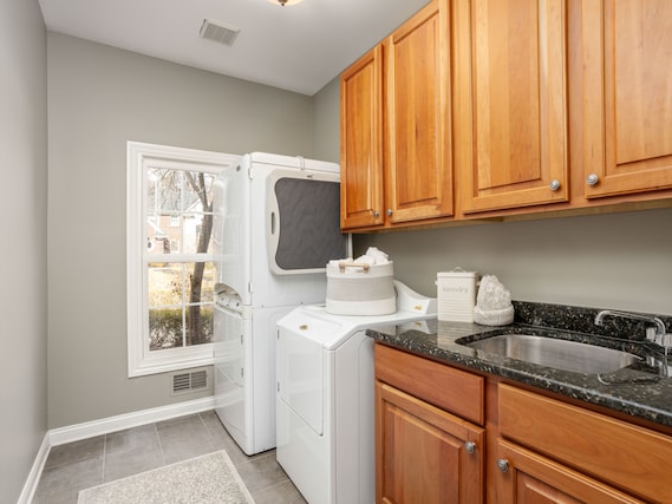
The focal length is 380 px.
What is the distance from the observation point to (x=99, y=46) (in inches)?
107

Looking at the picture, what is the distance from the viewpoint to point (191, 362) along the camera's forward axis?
302cm

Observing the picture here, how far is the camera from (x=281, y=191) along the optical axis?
2.36 m

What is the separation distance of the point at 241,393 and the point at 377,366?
1.13 metres

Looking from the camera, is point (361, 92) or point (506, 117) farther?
point (361, 92)

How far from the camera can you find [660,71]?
0.98 metres

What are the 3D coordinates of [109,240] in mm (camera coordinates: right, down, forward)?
(-1608, -84, 2743)

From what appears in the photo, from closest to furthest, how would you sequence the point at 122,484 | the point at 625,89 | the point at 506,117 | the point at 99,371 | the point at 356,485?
the point at 625,89
the point at 506,117
the point at 356,485
the point at 122,484
the point at 99,371

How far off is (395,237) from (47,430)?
2628 mm

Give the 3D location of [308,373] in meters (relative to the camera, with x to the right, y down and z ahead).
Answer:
(-0.13, 0.59, 1.82)

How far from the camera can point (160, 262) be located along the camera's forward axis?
2970mm

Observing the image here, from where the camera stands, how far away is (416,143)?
1.80 meters

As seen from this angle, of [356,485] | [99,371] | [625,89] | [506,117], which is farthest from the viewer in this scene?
[99,371]

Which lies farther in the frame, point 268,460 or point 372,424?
point 268,460

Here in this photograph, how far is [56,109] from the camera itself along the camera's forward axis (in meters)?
2.58

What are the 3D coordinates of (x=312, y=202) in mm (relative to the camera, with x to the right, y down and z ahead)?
(-151, -325, 2466)

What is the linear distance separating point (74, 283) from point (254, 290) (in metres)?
1.32

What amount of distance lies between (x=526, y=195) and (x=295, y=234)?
1.42 meters

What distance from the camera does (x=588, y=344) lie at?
138 centimetres

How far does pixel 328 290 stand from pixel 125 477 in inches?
61.7

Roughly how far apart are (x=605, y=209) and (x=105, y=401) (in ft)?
10.5

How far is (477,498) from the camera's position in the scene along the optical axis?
1171 millimetres

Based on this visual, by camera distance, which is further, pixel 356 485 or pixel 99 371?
pixel 99 371
